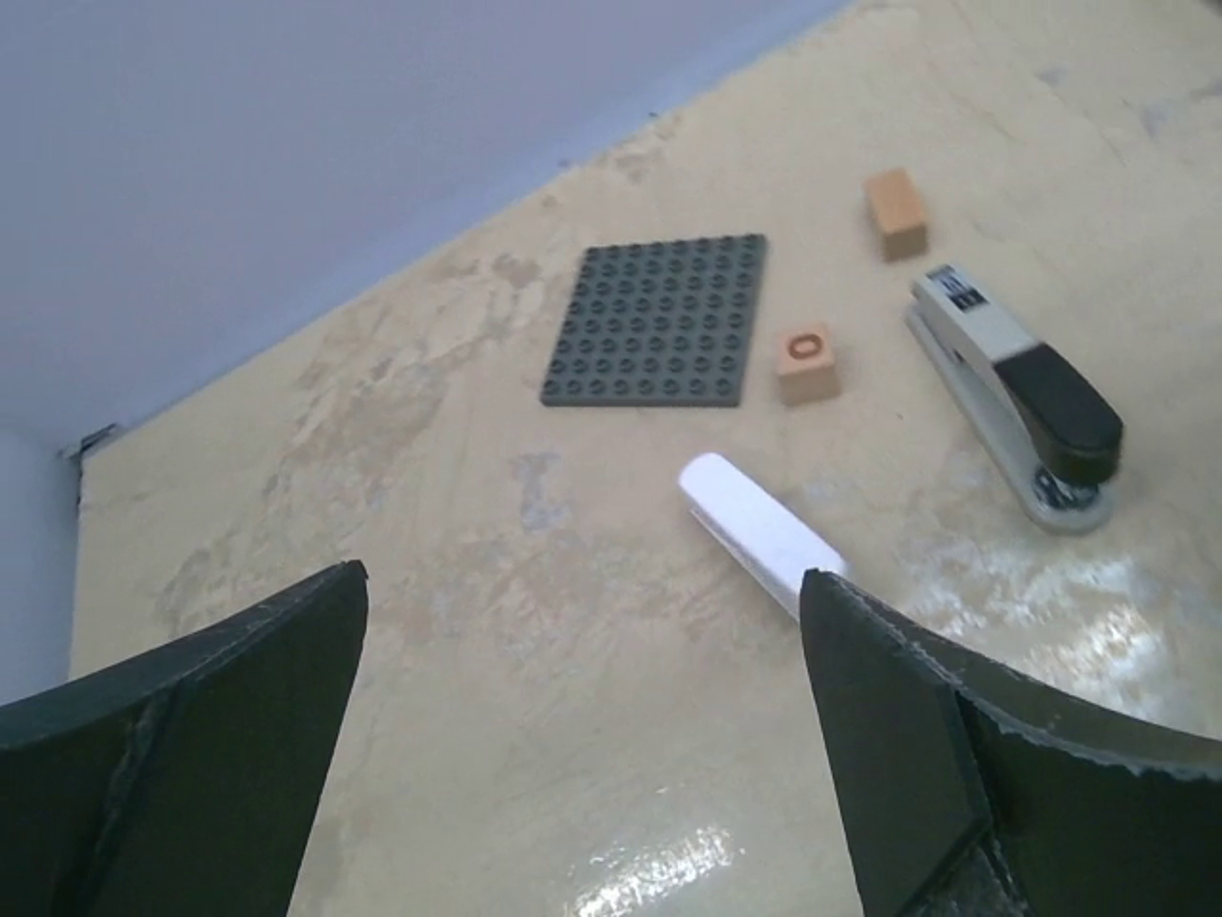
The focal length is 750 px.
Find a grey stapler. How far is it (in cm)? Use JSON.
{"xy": [1051, 430], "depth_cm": 30.3}
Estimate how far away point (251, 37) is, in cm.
48.6
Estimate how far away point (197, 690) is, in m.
0.09
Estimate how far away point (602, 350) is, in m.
0.47
